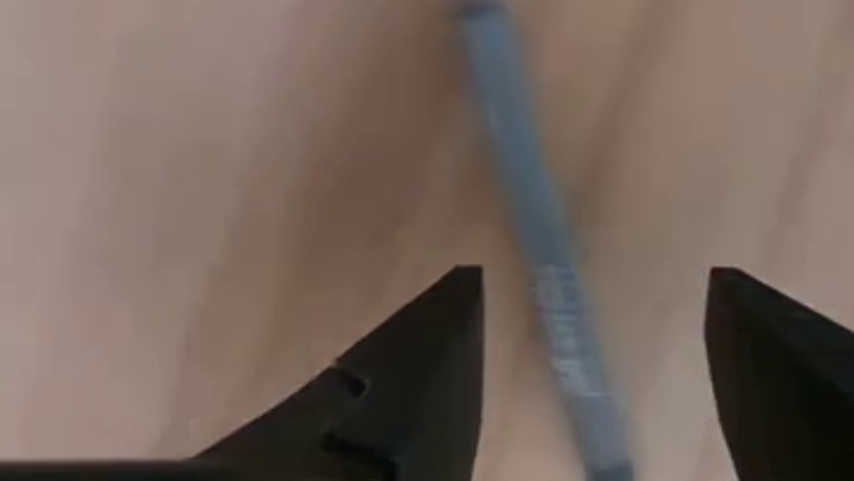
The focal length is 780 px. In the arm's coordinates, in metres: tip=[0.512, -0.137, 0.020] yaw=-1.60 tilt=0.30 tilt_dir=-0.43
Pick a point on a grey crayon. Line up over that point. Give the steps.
Grey crayon: pixel (542, 284)
Where the gripper would land: (588, 277)
Error right in the picture ≈ -0.007 m
Error up in the picture ≈ -0.001 m
Picture right, in the arm's axes = (cos(yaw), sin(yaw)) = (cos(-1.60), sin(-1.60)) = (-0.029, -1.000)
Picture up, in the arm's axes = (-sin(yaw), cos(yaw)) = (1.000, -0.029)
Move = error right * picture right + error up * picture up = -0.007 * (-0.029, -1.000) + (-0.001) * (1.000, -0.029) = (-0.001, 0.007) m
New position = tip + move = (0.512, -0.137) + (-0.001, 0.007) = (0.511, -0.130) m
Length of the move = sqrt((-0.001)^2 + 0.007^2) = 0.007 m
Lined up already (within 0.02 m)? 0.007 < 0.02, so yes
